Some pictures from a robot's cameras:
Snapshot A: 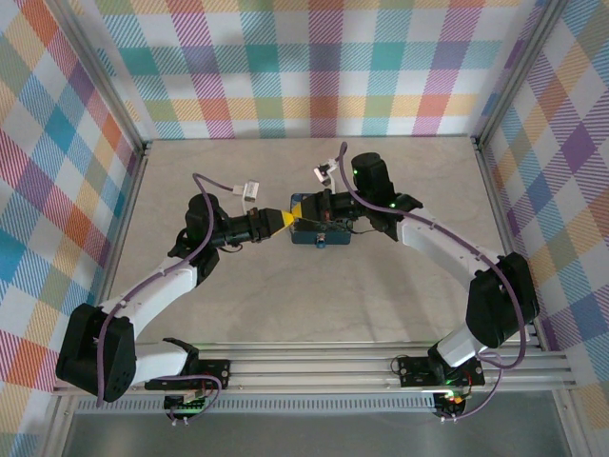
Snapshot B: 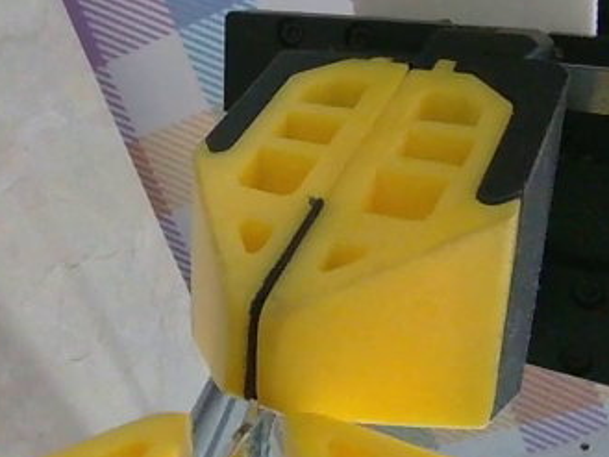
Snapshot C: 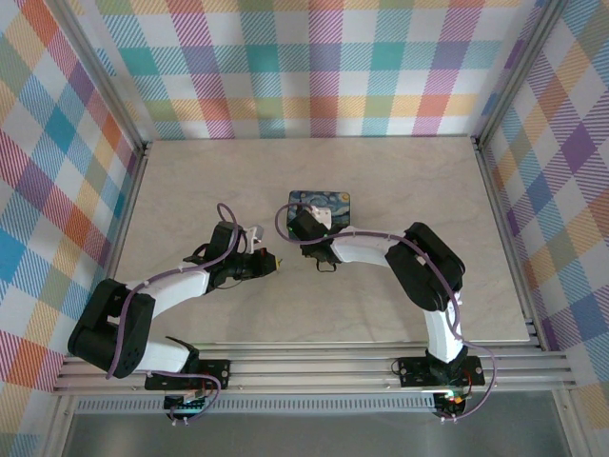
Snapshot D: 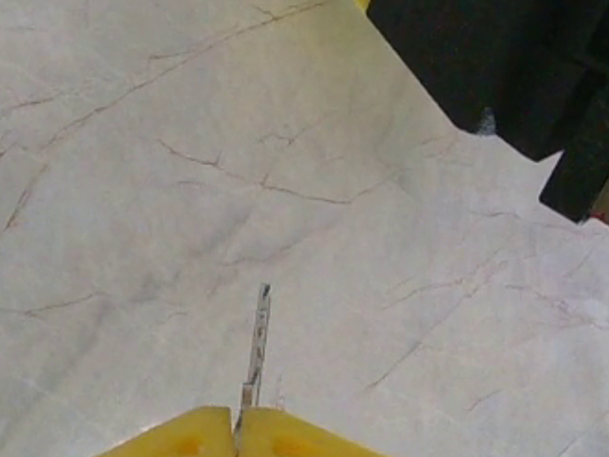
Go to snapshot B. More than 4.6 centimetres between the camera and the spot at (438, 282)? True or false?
True.
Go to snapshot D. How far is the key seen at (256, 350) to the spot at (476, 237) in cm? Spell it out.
Ten centimetres.
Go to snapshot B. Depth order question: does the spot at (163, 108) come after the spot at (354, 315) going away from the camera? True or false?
True.
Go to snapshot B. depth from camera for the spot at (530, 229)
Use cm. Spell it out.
Eleven centimetres.
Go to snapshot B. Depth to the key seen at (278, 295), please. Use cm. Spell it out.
Nine centimetres.
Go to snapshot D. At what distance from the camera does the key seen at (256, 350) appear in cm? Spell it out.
Seventeen centimetres.
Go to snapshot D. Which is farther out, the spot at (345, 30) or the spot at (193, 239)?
The spot at (345, 30).
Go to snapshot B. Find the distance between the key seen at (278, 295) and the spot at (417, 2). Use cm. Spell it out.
Nine centimetres.
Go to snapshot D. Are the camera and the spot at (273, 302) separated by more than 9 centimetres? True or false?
True.
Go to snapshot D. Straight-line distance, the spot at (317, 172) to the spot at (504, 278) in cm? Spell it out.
Ten centimetres.
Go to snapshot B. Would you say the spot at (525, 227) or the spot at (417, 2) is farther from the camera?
The spot at (417, 2).
